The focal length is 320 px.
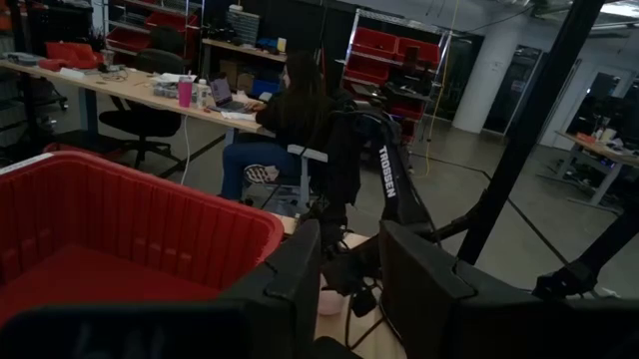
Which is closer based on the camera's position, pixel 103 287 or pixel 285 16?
pixel 103 287

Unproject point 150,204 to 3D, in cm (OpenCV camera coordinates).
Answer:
(-32.0, 4.1, 59.9)

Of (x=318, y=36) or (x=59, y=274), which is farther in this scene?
(x=318, y=36)

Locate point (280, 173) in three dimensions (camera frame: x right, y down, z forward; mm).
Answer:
(-273, -64, 2120)

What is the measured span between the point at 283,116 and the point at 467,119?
4584 mm

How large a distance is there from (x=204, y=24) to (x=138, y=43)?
1.07 meters

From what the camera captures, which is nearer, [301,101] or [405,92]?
[301,101]

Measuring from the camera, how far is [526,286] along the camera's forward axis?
99.43 inches

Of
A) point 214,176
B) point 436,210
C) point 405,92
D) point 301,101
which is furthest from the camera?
point 405,92

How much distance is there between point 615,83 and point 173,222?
684.5cm

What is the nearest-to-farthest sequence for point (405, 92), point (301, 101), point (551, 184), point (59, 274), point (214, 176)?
1. point (59, 274)
2. point (301, 101)
3. point (214, 176)
4. point (405, 92)
5. point (551, 184)

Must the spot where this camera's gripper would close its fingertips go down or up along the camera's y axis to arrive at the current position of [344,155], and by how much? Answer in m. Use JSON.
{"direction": "up", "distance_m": 0.078}

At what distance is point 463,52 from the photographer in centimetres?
534.7

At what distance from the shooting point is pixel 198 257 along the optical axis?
62.6 cm

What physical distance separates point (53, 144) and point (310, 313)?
2.96 meters

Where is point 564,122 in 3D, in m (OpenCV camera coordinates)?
(4.208, -1.052, 5.541)

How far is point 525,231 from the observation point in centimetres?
345.8

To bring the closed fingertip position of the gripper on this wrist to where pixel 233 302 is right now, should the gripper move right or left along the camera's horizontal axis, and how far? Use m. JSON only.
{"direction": "left", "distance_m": 0.020}

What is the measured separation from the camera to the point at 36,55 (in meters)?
2.22

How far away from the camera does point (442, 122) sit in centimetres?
590.4

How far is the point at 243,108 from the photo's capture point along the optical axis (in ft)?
7.76

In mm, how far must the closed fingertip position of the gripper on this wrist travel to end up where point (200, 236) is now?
561

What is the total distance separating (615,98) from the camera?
5.03 metres

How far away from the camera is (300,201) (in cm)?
223.7

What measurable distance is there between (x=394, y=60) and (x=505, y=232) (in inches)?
110.41

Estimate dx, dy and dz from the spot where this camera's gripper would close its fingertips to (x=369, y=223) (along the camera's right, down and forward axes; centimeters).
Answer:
(41.2, 34.2, 273.2)

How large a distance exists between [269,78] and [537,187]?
4.47 metres
